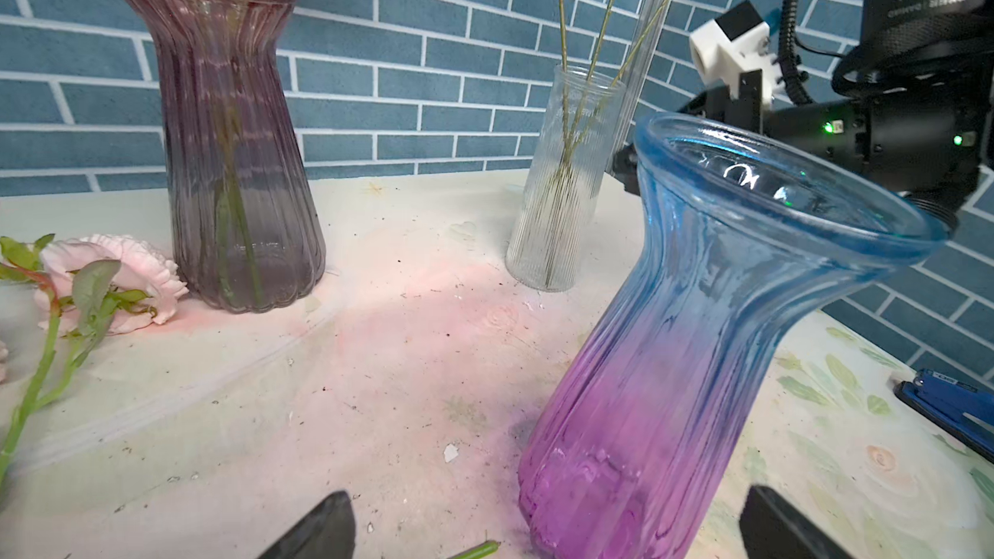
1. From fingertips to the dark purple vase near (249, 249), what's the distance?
Roughly 31.1 centimetres
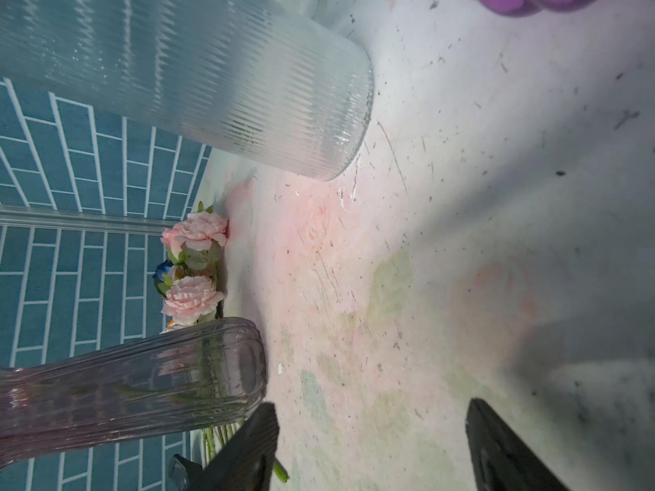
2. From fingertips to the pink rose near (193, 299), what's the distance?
Roughly 38.0 centimetres
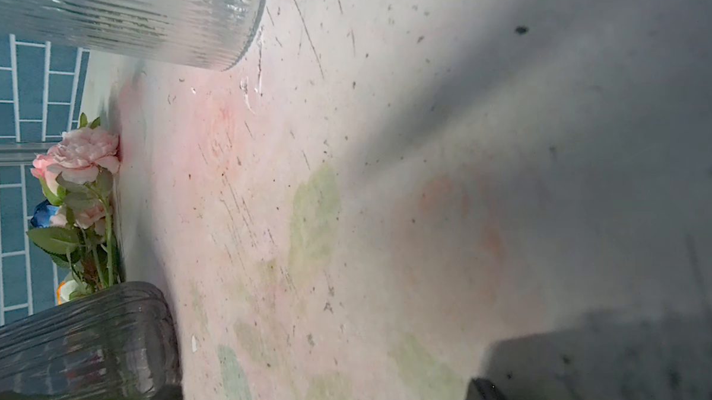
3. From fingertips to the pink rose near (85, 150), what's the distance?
Roughly 40.6 centimetres
